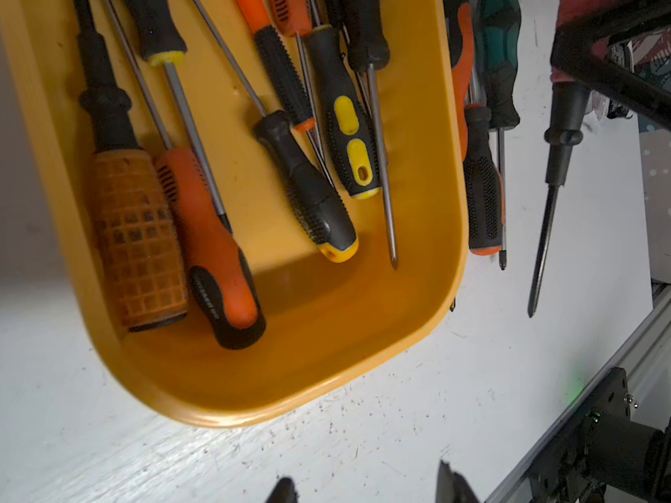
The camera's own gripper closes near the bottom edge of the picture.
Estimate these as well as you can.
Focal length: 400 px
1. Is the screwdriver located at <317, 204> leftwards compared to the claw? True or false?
true
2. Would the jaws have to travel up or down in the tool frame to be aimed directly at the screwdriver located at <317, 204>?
up
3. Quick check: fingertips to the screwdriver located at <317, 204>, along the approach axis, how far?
about 0.128 meters
